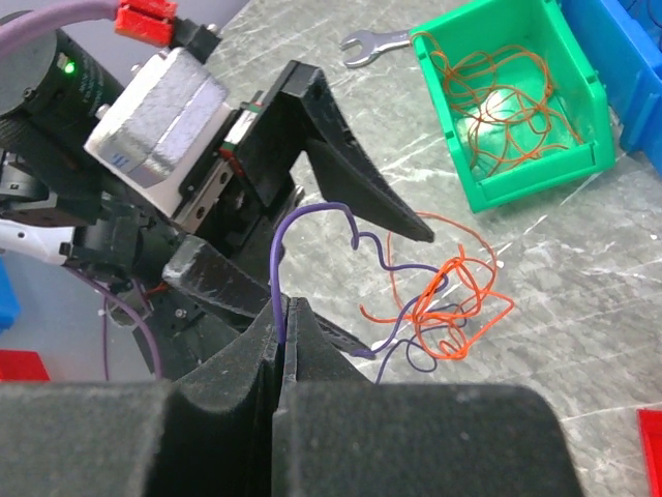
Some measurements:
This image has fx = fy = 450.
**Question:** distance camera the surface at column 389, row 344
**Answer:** 44.5cm

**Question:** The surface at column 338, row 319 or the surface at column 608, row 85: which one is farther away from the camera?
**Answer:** The surface at column 338, row 319

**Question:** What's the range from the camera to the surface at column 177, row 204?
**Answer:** 19.0cm

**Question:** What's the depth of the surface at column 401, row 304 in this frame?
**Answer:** 45.0cm

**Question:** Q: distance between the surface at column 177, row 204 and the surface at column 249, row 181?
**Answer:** 4.0cm

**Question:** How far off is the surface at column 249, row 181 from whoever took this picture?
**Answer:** 21.6cm

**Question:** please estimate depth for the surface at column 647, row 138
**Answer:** 37.7cm

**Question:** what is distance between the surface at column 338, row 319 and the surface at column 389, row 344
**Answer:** 5.9cm

